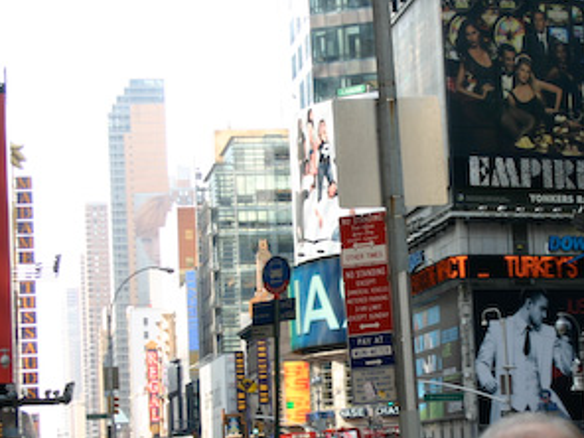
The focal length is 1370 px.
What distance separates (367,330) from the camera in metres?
11.9

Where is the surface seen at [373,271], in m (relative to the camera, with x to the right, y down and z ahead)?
(0.71, 0.46, 11.88)

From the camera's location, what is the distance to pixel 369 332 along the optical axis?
1185 centimetres

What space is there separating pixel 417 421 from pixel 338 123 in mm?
2478

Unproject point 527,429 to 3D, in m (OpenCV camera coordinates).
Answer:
(0.52, 0.46, 2.98)

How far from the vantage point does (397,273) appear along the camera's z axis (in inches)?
442

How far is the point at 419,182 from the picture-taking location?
1125 centimetres

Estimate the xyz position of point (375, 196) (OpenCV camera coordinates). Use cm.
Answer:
(69, -19, 1119)

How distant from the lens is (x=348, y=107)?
1131 cm

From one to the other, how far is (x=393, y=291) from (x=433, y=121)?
4.77ft

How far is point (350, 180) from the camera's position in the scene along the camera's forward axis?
11.1 metres

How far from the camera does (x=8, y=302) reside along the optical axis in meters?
61.7

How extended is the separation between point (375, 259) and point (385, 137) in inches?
49.5

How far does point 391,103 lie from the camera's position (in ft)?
36.8

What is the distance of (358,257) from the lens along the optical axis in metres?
12.0
